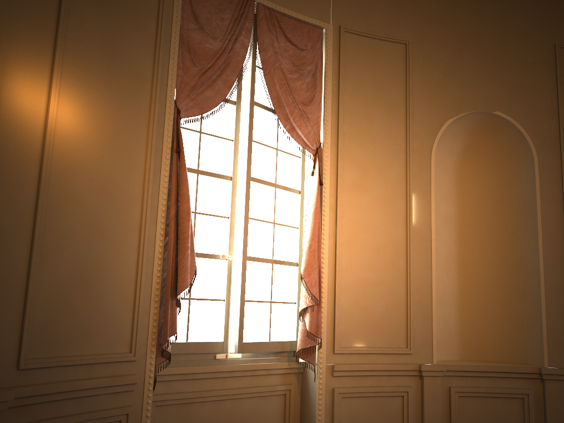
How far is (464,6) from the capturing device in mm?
4677

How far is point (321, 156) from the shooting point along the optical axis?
4.13m

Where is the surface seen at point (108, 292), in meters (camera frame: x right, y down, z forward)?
(-1.01, 0.47, 2.90)

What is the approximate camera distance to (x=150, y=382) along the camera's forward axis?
9.91ft

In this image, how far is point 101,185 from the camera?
2938 mm

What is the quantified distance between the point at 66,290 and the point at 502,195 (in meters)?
3.85

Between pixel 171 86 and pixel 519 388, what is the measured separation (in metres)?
3.61

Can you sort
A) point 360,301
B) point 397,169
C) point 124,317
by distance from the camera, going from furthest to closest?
point 397,169
point 360,301
point 124,317

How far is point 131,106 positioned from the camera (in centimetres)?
316

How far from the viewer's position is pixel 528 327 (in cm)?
422

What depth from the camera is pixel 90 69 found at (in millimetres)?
2957

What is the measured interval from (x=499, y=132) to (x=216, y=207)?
278 centimetres

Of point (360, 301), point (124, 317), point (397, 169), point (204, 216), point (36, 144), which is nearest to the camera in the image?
point (36, 144)

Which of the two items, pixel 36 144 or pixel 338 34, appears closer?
pixel 36 144

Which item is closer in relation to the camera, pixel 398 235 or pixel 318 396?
pixel 318 396

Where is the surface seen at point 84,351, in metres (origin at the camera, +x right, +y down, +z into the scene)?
(-1.09, 0.78, 2.75)

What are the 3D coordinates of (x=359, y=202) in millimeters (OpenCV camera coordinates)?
(661, -77, 4150)

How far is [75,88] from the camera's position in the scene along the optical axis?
2.86 metres

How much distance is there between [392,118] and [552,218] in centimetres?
164

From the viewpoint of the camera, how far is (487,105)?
447cm

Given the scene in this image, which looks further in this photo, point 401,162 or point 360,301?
point 401,162

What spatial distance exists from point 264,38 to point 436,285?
8.57 feet

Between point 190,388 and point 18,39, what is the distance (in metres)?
2.38
